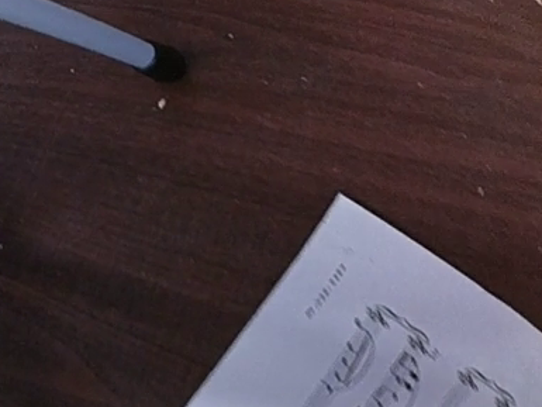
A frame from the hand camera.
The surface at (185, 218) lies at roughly 8.4 in from the camera.
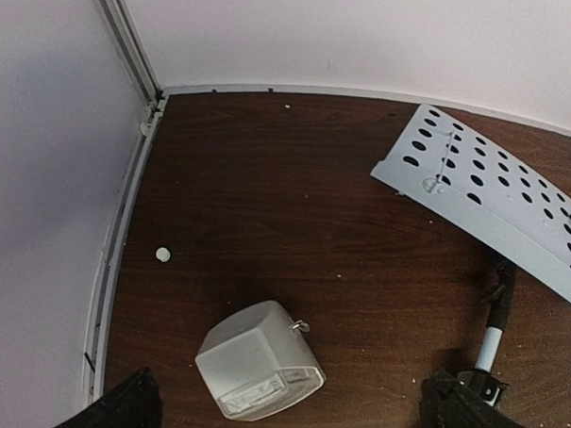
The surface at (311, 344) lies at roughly 12.9 in from the camera.
